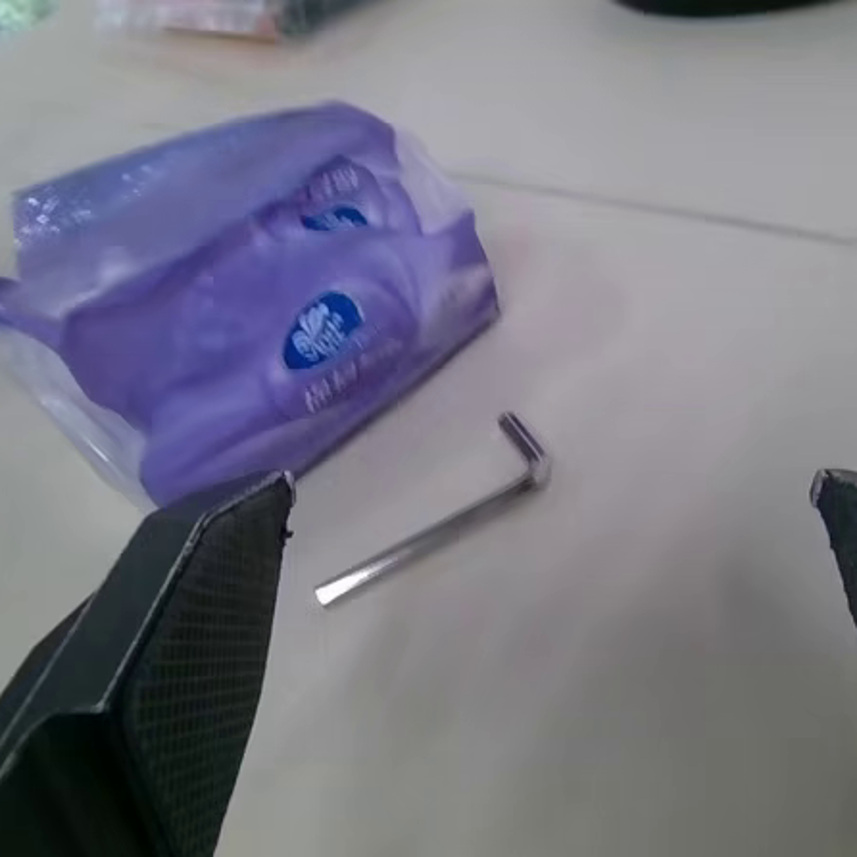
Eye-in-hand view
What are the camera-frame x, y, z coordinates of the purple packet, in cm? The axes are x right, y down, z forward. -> -6.0, -4.9, 21.3
